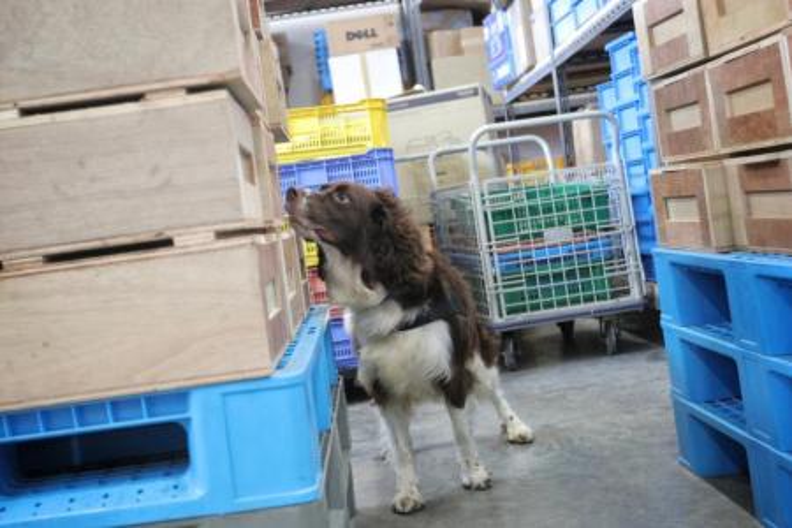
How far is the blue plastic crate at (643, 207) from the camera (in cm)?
452.1
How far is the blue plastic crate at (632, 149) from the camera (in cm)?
462.9
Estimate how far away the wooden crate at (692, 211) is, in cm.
222.5
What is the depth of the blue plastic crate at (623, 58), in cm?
442.6
